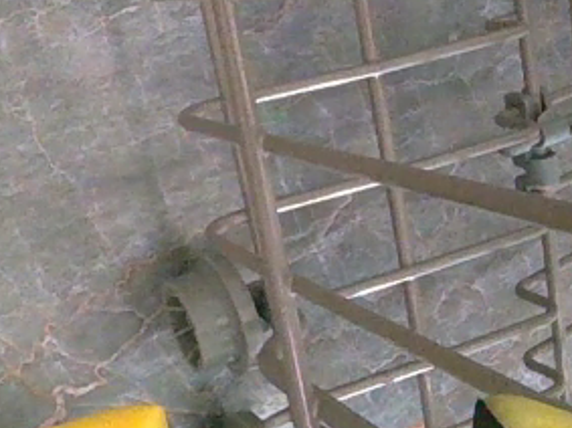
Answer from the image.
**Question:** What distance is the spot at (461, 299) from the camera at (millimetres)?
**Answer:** About 293 millimetres.

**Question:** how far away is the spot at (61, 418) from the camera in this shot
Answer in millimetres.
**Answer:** Roughly 224 millimetres from the viewpoint.

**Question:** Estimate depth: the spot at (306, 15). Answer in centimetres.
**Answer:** Its depth is about 23.8 centimetres.

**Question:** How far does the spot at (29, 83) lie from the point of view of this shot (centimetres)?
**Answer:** About 20.2 centimetres.

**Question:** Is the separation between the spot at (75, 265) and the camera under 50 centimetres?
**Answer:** yes

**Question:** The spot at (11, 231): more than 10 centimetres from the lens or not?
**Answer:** yes

